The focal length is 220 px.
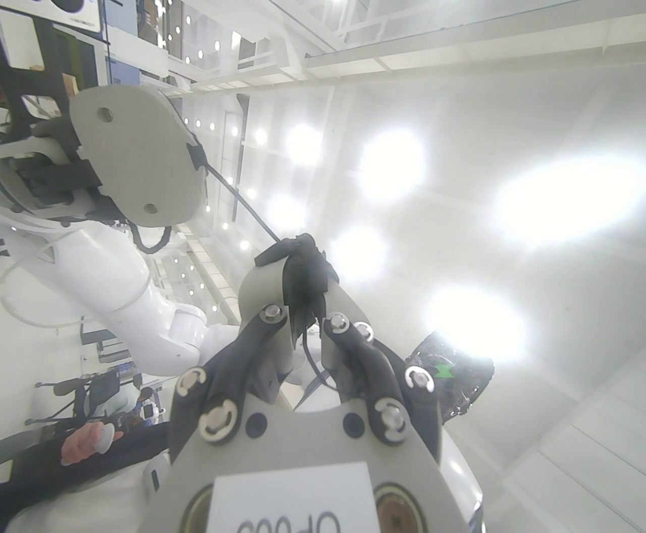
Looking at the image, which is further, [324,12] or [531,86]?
[324,12]

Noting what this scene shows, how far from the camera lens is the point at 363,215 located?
14.997ft

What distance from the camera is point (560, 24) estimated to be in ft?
8.961

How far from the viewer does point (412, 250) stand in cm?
427.4

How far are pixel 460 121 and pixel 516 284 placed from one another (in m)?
2.849

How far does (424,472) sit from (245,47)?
275.08 inches

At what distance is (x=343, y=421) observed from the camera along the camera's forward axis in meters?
0.065

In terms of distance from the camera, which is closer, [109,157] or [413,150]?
[109,157]

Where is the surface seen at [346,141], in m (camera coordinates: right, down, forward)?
(0.731, -2.520, 4.587)

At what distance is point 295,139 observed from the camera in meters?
5.068

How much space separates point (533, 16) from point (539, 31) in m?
0.212

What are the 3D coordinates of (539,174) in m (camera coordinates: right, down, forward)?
(3.380, -1.332, 3.320)

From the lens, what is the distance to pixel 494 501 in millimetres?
4308

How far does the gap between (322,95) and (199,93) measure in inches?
147.41

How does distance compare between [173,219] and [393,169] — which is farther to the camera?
[393,169]

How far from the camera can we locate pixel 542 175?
3314mm

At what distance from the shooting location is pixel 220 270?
6.682 meters

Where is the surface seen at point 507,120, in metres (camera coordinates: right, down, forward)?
(2.973, -2.179, 3.399)

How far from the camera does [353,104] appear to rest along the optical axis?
448.3cm

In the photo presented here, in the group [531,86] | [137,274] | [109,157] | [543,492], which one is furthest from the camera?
[543,492]

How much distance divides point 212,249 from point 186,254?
0.919 m

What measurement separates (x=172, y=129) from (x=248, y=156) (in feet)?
21.096

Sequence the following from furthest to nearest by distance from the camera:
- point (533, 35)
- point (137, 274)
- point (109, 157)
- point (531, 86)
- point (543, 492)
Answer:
point (543, 492) → point (531, 86) → point (533, 35) → point (137, 274) → point (109, 157)
